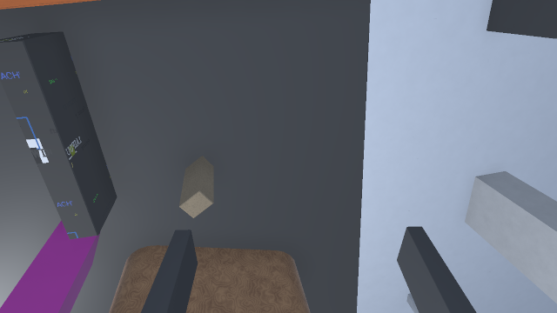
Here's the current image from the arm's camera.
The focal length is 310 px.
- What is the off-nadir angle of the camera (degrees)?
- about 28°
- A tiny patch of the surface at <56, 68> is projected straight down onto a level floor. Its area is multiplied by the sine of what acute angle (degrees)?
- about 0°
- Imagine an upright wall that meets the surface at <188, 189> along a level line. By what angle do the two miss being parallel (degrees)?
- about 0°
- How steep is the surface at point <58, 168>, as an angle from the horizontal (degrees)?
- about 0°
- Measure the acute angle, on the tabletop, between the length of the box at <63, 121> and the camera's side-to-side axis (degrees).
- about 88°
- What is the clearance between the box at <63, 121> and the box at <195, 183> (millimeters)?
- about 92 millimeters
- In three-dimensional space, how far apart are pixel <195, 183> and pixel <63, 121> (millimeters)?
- about 140 millimeters
